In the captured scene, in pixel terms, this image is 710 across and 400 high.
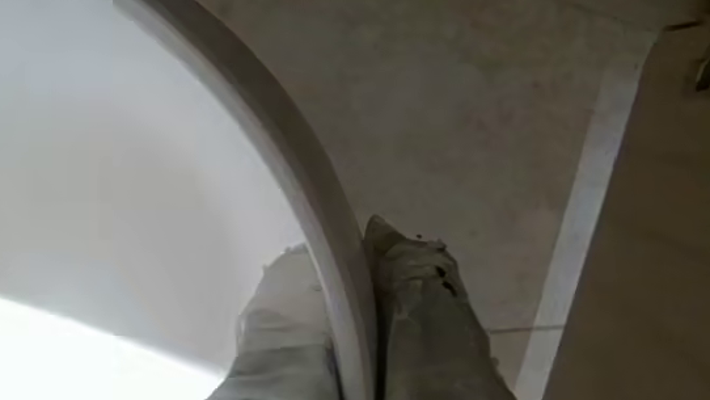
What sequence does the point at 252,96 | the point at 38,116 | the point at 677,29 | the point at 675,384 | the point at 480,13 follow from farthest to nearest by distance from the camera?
the point at 480,13 > the point at 677,29 > the point at 675,384 > the point at 38,116 > the point at 252,96

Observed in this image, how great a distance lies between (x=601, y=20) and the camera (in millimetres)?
664

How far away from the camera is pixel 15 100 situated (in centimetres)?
13.0

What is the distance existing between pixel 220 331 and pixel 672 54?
0.490 m

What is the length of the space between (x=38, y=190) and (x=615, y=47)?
0.590 m

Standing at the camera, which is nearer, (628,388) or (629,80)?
(628,388)

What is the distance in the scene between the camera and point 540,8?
0.661 metres

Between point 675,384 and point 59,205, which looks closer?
point 59,205

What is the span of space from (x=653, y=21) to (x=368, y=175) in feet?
0.735

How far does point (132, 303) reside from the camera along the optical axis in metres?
0.144

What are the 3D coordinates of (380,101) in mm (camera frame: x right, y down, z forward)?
(18, -74, 667)

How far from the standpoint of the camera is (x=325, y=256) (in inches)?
3.72

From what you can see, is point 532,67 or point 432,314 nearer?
point 432,314

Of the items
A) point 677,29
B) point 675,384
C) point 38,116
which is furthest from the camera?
point 677,29

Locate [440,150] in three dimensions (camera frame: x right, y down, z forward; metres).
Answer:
(0.065, -0.037, 0.670)

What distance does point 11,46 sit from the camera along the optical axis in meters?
0.124

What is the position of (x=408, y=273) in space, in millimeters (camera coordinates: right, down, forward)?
(7, 10, 111)

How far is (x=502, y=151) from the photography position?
0.670 meters

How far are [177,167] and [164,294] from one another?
0.024 meters

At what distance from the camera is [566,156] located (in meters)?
0.671

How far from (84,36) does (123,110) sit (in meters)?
0.013

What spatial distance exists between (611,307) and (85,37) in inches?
18.86

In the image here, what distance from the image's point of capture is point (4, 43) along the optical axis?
0.406 feet
